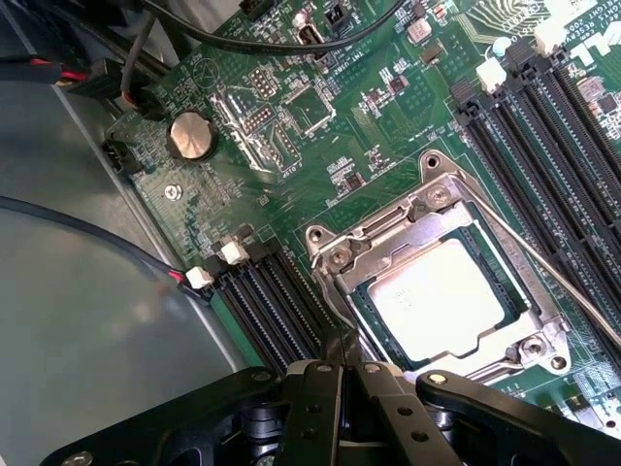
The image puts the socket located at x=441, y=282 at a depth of 15 cm.
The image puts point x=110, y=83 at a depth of 15 cm.
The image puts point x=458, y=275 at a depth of 15 cm.
